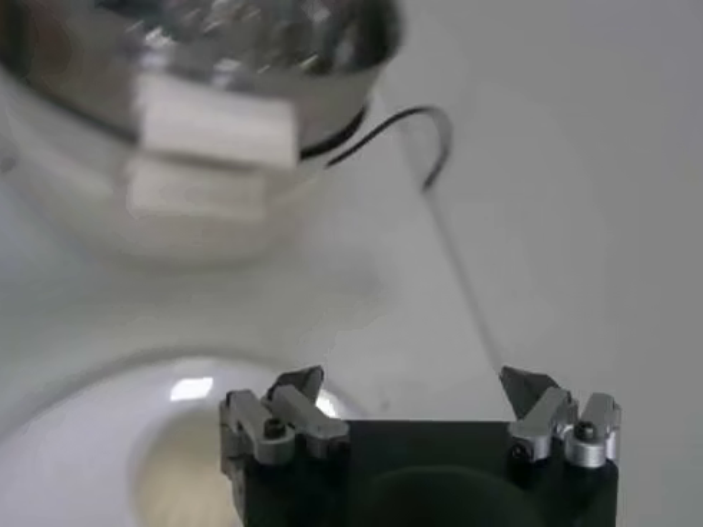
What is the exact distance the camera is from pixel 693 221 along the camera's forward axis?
38.7 cm

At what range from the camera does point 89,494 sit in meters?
0.311

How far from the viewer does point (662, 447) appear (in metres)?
0.362

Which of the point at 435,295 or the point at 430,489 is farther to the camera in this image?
the point at 435,295

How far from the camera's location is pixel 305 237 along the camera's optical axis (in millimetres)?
450

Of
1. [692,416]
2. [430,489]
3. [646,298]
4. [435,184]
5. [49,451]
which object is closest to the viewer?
[430,489]

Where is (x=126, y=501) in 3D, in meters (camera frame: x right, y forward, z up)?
(-0.145, 0.315, -0.155)

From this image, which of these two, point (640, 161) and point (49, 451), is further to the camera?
point (640, 161)

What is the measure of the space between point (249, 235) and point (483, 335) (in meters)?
0.249

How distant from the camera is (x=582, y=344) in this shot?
441mm

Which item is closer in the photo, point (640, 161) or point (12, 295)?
point (12, 295)

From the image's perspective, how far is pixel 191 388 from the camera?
1.170 feet

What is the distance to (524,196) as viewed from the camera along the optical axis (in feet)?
1.738

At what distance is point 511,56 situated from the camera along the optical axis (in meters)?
0.527

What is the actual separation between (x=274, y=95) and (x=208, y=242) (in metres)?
0.159

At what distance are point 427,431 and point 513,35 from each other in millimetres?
513

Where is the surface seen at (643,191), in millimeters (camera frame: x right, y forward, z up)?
(274, 416, 68)

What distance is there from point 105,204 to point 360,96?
22.8 centimetres

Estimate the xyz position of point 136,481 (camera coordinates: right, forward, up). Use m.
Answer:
(-0.142, 0.321, -0.145)

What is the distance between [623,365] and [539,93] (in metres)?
0.303

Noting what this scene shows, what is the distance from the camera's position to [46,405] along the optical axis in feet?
1.062

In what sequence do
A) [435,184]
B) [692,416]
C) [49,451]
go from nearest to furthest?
[49,451] → [692,416] → [435,184]

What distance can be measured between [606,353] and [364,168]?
308mm
